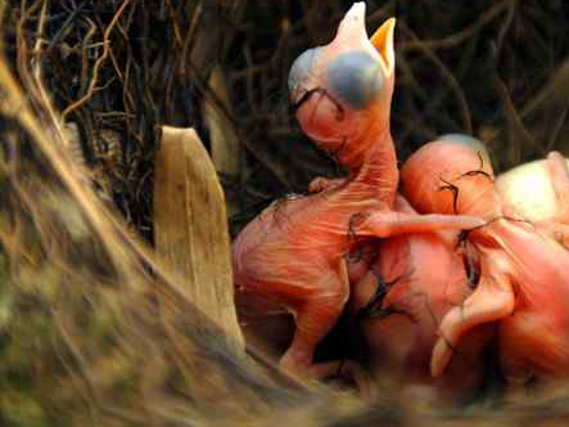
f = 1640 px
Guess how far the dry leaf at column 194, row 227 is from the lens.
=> Roughly 19.4 centimetres
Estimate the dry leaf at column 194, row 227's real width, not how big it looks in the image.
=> Roughly 0.8 centimetres
